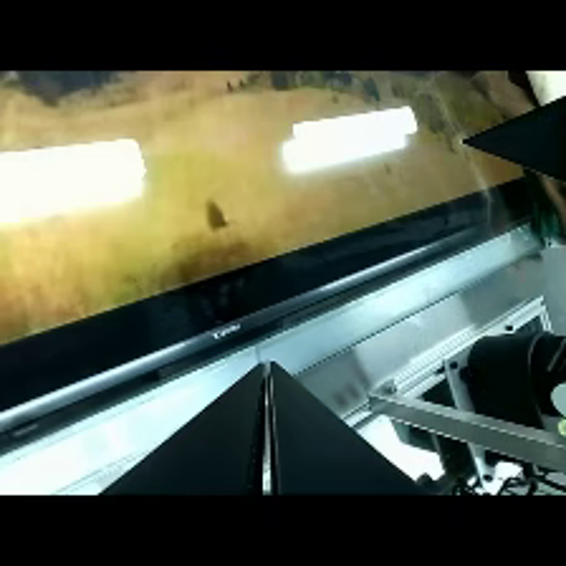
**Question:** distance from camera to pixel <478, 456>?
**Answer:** 63.7 centimeters

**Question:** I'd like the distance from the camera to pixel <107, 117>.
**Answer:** 50.2 centimeters

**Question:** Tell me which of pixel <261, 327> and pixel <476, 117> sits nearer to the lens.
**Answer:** pixel <261, 327>

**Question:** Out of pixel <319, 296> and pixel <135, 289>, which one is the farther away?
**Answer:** pixel <319, 296>

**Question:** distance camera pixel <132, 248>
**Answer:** 50.0 centimeters

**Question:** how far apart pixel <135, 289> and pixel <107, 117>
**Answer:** 14.5 centimeters

